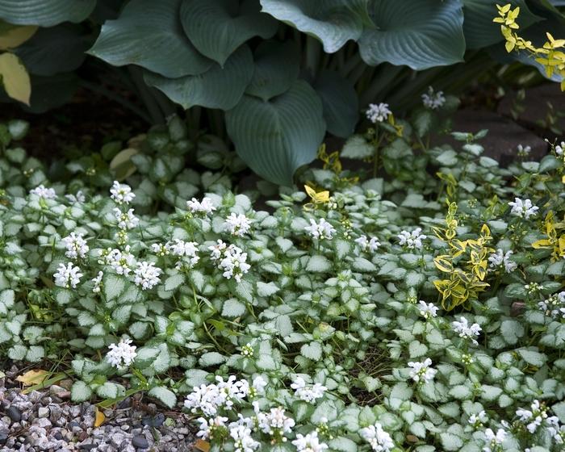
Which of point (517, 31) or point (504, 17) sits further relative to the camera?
point (517, 31)

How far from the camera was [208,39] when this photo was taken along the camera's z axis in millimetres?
2932

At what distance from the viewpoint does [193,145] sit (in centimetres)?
321

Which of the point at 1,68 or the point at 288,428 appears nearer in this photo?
the point at 288,428

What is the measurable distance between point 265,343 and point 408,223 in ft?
3.05

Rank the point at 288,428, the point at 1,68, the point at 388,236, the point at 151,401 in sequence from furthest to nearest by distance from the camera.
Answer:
the point at 1,68
the point at 388,236
the point at 151,401
the point at 288,428

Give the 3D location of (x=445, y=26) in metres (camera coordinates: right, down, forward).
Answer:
(0.60, -0.73, 2.92)

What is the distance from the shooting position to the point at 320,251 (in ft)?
8.24

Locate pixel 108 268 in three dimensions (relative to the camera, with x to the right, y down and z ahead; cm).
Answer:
(-50, 12, 231)

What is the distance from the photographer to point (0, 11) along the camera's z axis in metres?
2.97

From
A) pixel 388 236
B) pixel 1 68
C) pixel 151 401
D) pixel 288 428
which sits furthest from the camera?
pixel 1 68

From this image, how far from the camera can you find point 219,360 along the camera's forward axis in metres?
2.20

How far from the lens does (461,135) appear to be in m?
2.86

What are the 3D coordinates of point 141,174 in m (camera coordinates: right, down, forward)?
(-0.59, -0.22, 3.35)

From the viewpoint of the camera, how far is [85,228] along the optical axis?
2641 mm

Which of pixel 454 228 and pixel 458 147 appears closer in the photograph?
pixel 454 228

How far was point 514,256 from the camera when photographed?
2367mm

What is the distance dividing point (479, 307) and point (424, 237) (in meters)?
0.28

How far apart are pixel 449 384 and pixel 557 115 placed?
1909 millimetres

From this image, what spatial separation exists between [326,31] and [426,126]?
63 cm

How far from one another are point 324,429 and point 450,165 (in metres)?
1.28

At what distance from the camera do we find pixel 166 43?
9.72 ft

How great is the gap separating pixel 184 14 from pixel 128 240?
985 mm
